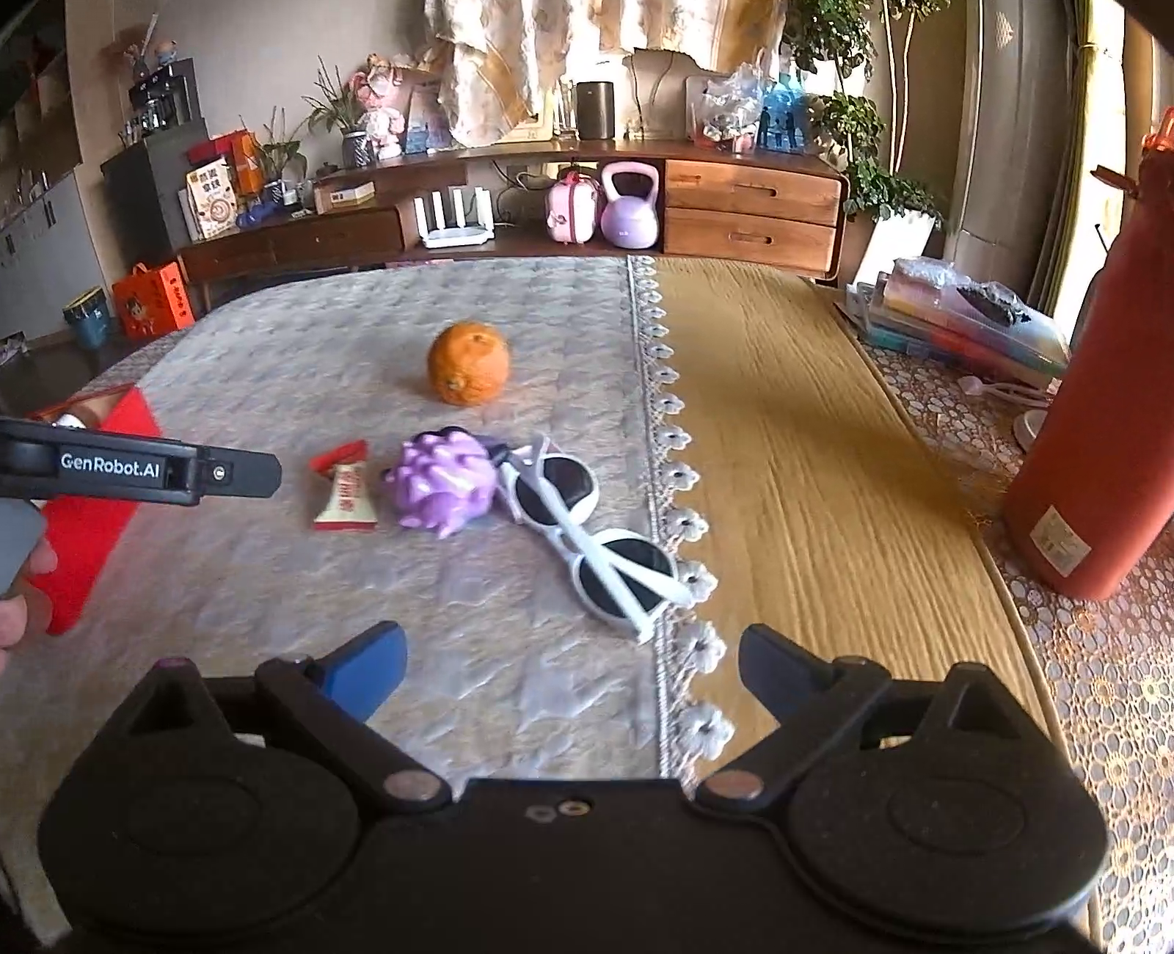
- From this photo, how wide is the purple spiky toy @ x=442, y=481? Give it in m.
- 0.049 m wide.
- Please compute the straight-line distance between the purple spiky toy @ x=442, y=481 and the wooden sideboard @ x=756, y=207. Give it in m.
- About 1.465 m apart.
